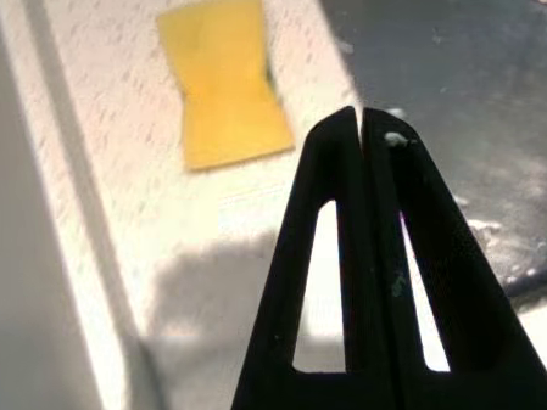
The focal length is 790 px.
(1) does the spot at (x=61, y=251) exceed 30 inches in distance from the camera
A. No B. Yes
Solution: A.
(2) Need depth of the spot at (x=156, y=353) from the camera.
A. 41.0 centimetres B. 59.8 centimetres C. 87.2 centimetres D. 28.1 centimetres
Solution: A.
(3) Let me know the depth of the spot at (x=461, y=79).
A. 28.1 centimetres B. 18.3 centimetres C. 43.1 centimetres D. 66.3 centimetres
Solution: D.
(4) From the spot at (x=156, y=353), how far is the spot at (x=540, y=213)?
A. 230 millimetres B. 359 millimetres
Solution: B.
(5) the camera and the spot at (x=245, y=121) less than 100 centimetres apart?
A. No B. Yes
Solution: B.
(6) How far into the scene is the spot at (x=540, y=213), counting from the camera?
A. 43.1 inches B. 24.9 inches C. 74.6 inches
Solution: B.
